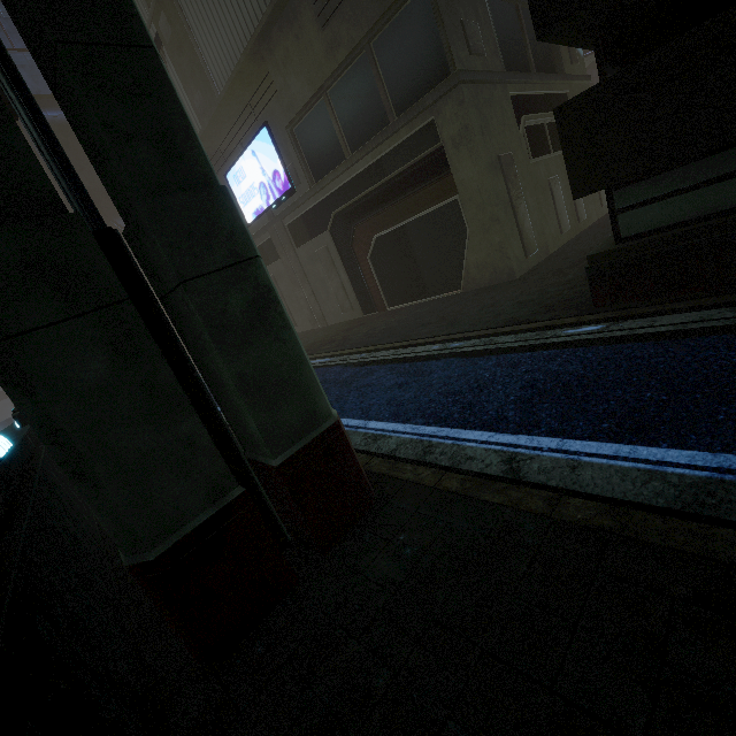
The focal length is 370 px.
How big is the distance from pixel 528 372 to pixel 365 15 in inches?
513

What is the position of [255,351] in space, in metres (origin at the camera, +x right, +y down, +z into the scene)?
(-1.02, -0.15, 3.35)

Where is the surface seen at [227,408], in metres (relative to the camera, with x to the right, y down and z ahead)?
(-1.41, 0.41, 3.69)

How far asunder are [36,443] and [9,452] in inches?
143

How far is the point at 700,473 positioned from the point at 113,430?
176 inches

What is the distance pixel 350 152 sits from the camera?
1473 cm

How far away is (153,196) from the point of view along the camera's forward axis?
292 centimetres

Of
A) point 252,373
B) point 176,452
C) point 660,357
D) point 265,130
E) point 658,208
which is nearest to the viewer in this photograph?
point 176,452

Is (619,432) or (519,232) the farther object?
(519,232)

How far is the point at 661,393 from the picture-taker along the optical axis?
3982mm

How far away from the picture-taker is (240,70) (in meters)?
16.0

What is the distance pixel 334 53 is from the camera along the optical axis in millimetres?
13023

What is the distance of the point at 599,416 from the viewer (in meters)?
4.04

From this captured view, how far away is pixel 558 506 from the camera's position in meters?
3.12

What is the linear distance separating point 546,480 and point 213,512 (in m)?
3.02

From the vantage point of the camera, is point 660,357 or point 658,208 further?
point 658,208

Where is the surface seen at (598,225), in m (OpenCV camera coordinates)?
(9.93, -6.11, 15.84)

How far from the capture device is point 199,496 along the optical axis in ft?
9.79

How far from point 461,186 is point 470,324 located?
568 cm

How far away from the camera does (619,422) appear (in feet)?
12.5

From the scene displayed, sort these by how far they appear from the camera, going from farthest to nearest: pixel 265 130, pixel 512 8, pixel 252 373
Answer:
1. pixel 265 130
2. pixel 512 8
3. pixel 252 373

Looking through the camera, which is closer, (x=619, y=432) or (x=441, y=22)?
(x=619, y=432)

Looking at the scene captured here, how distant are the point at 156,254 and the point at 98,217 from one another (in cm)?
60
